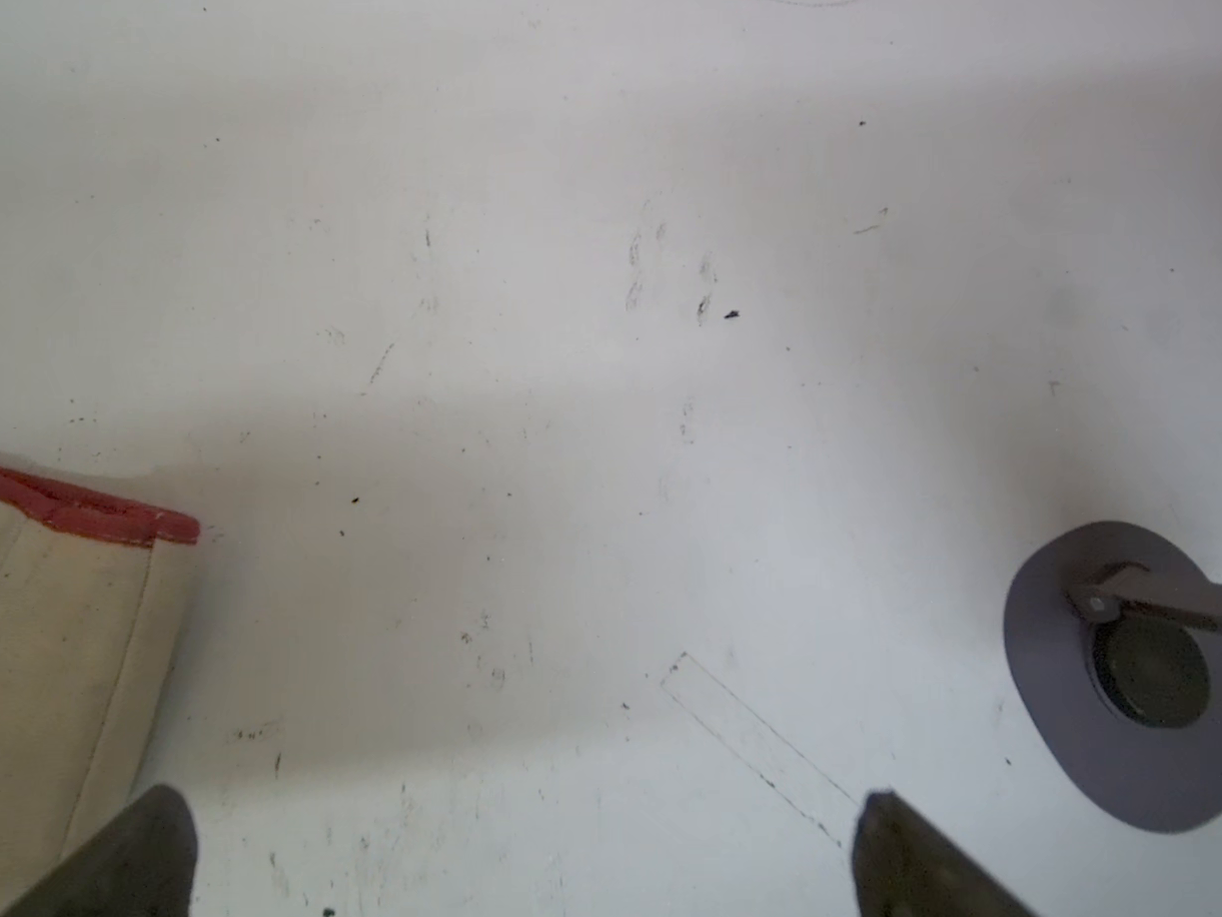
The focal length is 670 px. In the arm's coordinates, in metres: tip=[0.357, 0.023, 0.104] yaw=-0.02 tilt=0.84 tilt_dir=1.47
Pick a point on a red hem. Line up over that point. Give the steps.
Red hem: at (83, 512)
Going straight down, the gripper lands at: (488, 787)
Gap right in the picture ≈ -0.109 m
Gap up in the picture ≈ 0.065 m
Picture right, in the arm's axes = (cos(yaw), sin(yaw)) = (cos(-0.02), sin(-0.02)) = (1.000, -0.020)
Picture up, in the arm's axes = (-sin(yaw), cos(yaw)) = (0.020, 1.000)
Move = gap right * picture right + gap up * picture up = -0.109 * (1.000, -0.020) + 0.065 * (0.020, 1.000) = (-0.108, 0.067) m
Target = tip + move = (0.357, 0.023) + (-0.108, 0.067) = (0.249, 0.090) m
Distance to move = sqrt((-0.108)^2 + 0.067^2) = 0.127 m
Lined up before the move (within 0.02 m)? 0.127 >= 0.02, so no
